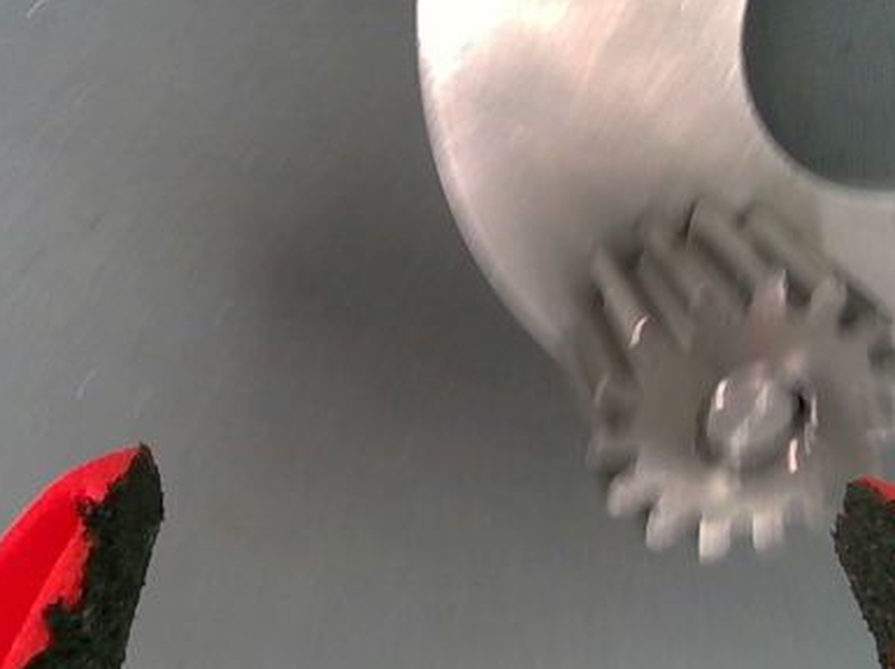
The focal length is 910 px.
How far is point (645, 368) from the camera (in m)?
0.112
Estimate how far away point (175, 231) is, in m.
0.133
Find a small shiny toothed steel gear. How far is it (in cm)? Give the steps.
Location: (735, 363)
Opposite edges: (609, 506), (826, 258)
Size in the image = sqrt((826 - 609)^2 + (506 - 258)^2) = 330 px
Physical size ≈ 4.5 cm
Distance from the camera = focal length * physical size / size in the image = 910 * 4.5 / 330 = 12.4 cm
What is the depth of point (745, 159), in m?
0.129
